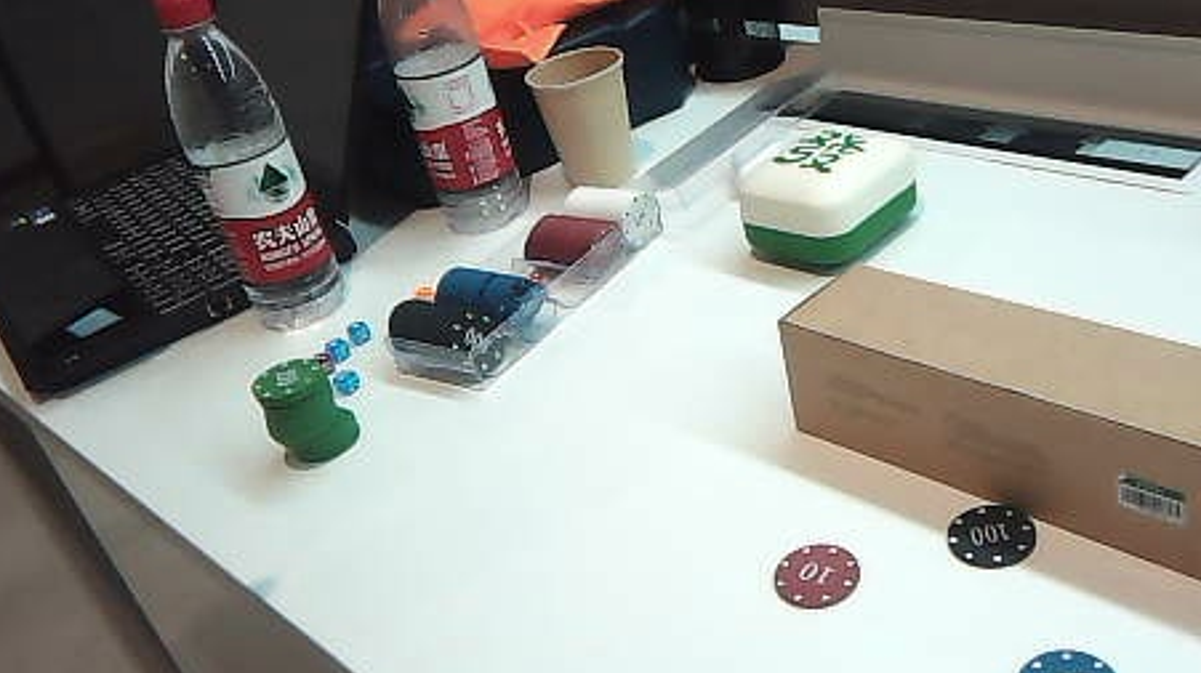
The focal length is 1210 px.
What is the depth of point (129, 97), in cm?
286.6
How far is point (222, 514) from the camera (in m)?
0.67
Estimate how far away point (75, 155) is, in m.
2.81
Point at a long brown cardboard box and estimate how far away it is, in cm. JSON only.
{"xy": [1119, 442], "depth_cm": 48.8}
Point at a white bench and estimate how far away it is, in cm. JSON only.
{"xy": [643, 602], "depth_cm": 54.7}
